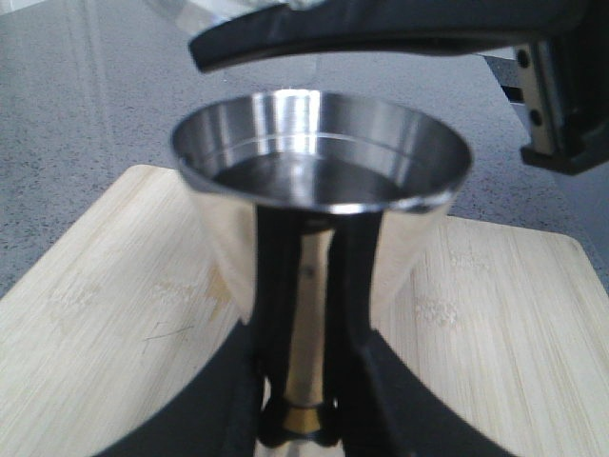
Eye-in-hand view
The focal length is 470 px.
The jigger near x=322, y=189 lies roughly 4.8 cm from the fingertips.
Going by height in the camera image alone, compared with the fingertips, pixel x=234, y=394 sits lower.
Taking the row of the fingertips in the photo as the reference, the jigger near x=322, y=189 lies above it.
